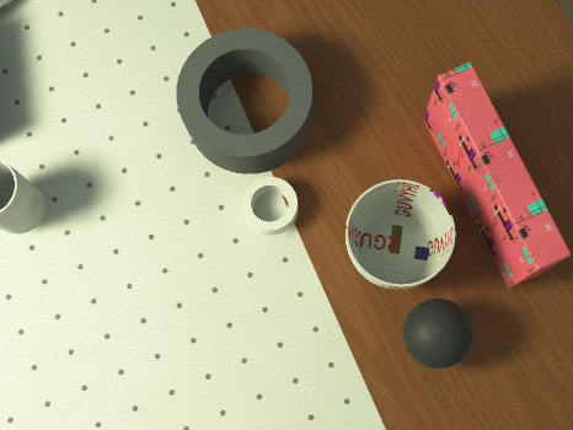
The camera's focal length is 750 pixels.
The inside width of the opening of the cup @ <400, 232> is 3.2 in.
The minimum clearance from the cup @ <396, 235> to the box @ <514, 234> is 1.3 in.
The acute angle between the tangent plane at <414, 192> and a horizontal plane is 85 degrees.
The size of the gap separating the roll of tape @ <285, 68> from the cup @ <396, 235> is 3.1 in.
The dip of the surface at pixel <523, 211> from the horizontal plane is 0 degrees.
